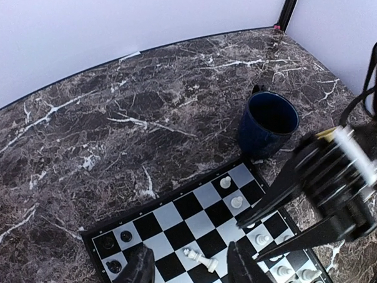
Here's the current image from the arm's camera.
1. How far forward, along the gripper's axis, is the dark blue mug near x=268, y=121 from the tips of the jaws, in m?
About 0.296 meters
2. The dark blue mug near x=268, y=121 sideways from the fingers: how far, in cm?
Right 14.8 centimeters
